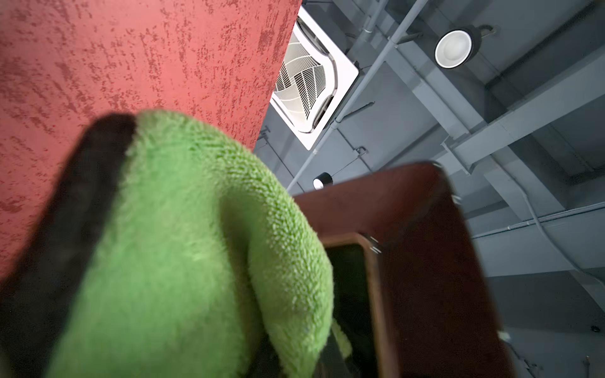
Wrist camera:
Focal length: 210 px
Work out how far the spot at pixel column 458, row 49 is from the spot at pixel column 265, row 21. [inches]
Roughly 45.4 inches

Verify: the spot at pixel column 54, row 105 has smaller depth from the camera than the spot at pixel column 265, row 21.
Yes

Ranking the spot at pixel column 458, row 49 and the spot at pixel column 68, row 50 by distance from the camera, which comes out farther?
The spot at pixel column 458, row 49

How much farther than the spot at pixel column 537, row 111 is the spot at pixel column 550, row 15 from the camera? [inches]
Roughly 7.9 inches

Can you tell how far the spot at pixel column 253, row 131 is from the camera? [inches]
Roughly 23.9 inches

